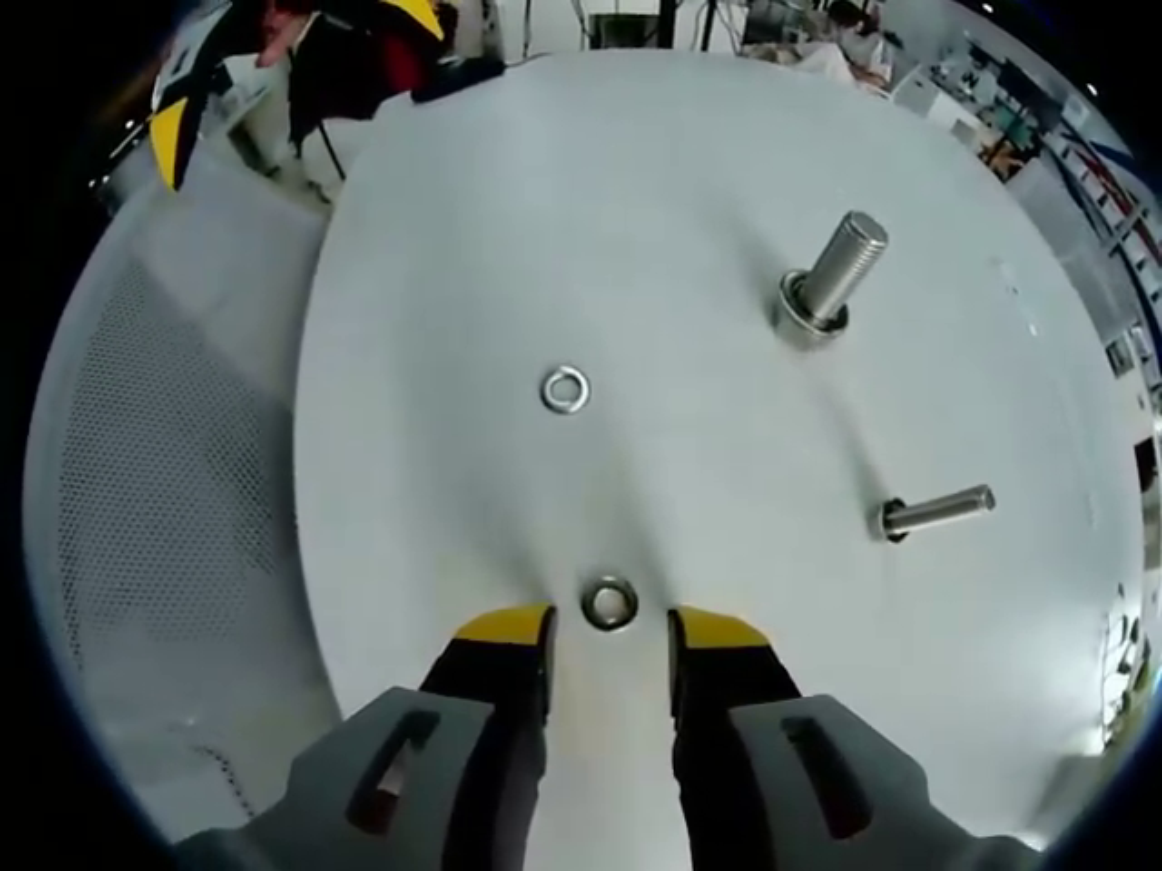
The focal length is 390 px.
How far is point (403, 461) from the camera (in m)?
0.136
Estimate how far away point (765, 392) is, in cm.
14.1
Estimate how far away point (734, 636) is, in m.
0.081
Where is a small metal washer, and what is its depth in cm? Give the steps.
Location: (567, 372)
Opposite edges: (549, 406), (581, 374)
Span in pixels = sqrt((581 - 549)^2 + (406 - 374)^2) = 45 px
Actual span ≈ 1.7 cm
Distance from the camera = focal length * actual span / span in pixels = 390 * 1.7 / 45 = 14.7 cm
